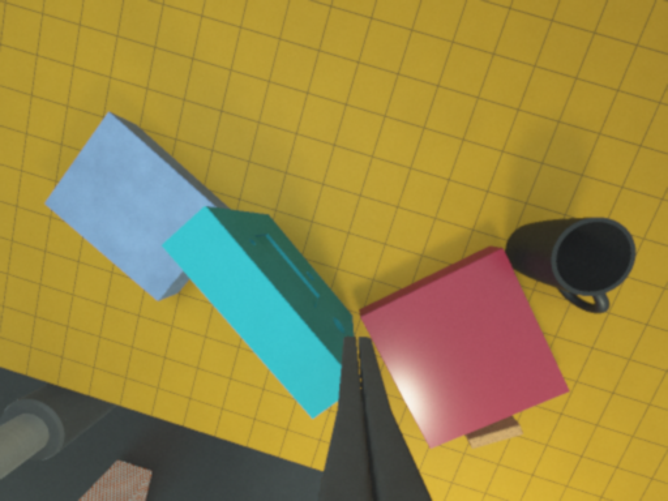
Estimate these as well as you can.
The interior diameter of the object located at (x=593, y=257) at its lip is 2.4 inches.
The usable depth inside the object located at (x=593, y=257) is 2.4 inches.
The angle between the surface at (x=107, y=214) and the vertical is 90°.
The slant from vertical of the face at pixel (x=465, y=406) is 90°.
